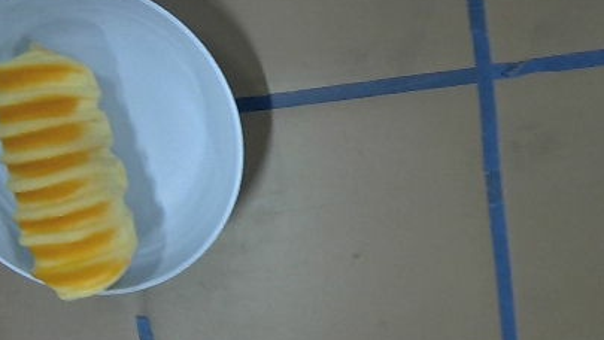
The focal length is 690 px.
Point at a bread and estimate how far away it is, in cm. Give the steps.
Location: (61, 173)
Edges: (36, 47), (92, 296)
Size in pixels = √((92 - 36)² + (296 - 47)²) = 255 px
Real size ≈ 15.3 cm
Distance = focal length × real size / size in pixels = 690 × 15.3 / 255 = 41.4 cm
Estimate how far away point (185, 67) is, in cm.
43.1
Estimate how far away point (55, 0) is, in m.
0.414
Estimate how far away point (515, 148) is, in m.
0.430
